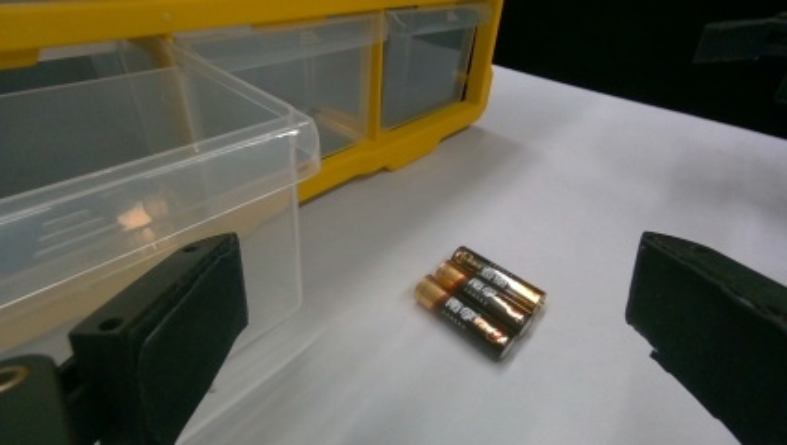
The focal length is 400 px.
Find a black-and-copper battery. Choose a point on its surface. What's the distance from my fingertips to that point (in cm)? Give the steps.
Where the fingertips would meet: pixel (427, 249), depth: about 11.4 cm
Black-and-copper battery: pixel (481, 329), depth: about 17.4 cm
Ahead = object depth - fingertip depth = 17.4 - 11.4 = 6.0 cm
Right of the fingertips: about 2.8 cm
Down from the fingertips: about 3.8 cm
Distance = sqrt(ahead^2 + right^2 + down^2) = sqrt(6.0^2 + 2.8^2 + 3.8^2) = 7.6 cm
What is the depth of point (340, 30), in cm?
21.0
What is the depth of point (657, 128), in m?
0.398
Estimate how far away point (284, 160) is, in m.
0.103
